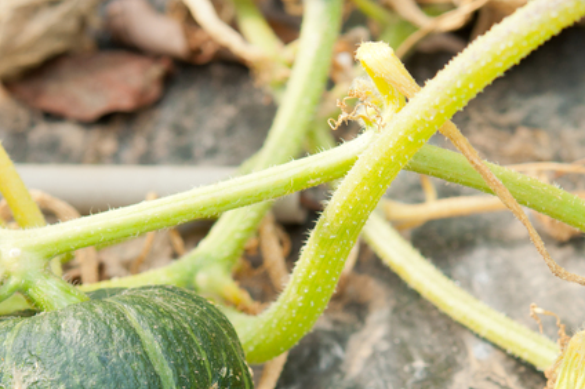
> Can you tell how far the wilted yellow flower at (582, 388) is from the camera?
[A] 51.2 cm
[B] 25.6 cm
[A]
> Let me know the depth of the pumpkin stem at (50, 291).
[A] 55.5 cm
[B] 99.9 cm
[A]
